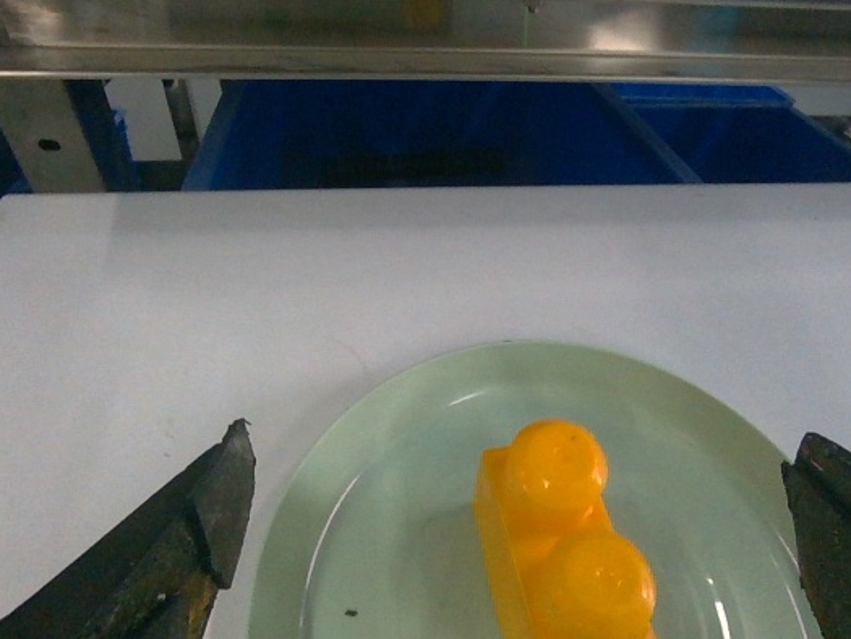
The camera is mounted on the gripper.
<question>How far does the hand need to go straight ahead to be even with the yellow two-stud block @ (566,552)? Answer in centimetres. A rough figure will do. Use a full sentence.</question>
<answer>Moving straight along its axis, the tool tip reaches the level of the yellow two-stud block @ (566,552) after 3 centimetres.</answer>
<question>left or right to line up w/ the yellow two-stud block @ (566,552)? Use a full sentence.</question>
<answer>For alignment with the yellow two-stud block @ (566,552), the direction of travel is right.</answer>
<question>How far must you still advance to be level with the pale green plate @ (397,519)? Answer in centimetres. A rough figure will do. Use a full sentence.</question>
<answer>The remaining forward travel before the fingers are even with the pale green plate @ (397,519) is 8 centimetres.</answer>
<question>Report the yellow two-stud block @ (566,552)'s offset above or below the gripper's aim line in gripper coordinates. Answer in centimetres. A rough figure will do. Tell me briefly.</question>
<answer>Move the gripper 6 centimetres down.</answer>
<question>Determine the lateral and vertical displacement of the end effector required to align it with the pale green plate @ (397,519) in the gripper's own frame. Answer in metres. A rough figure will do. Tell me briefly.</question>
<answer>You'd move 0.03 metres left and 0.09 metres down.</answer>
